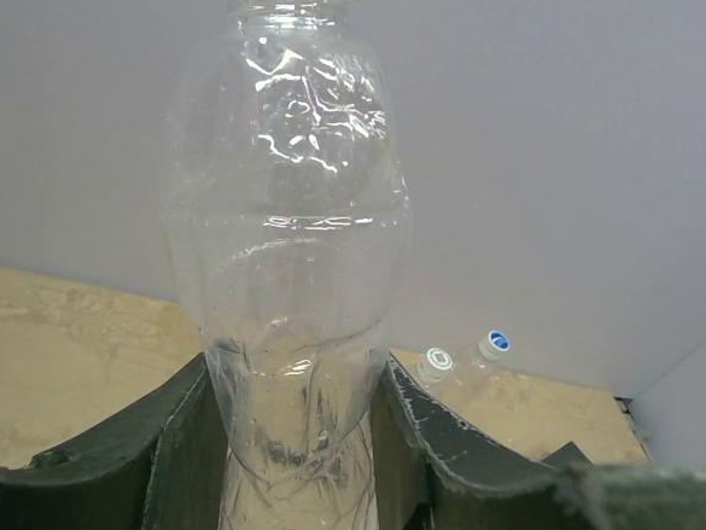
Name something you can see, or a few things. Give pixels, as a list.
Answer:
- clear bottle [289,219]

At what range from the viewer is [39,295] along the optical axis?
0.668 m

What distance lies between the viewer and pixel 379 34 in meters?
0.545

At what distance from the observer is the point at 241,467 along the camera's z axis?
117mm

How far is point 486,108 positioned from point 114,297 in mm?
551

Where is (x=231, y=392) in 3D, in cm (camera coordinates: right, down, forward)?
(-2.8, 2.9, 11.6)

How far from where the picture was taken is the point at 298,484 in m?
0.119

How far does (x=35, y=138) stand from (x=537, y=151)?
59.9cm

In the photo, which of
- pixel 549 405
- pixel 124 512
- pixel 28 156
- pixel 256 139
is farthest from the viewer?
pixel 549 405

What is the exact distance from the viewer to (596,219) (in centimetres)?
73.8

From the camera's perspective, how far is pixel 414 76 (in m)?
0.579

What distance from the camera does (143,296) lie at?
73.8cm

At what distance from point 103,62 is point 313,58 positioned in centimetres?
52.9

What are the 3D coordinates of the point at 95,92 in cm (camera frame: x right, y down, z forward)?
(-28.1, -18.8, 55.4)

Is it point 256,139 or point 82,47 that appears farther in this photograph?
point 82,47

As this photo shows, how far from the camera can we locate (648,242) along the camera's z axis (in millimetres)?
775

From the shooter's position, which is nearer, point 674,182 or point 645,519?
point 645,519

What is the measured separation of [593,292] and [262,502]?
81.6cm
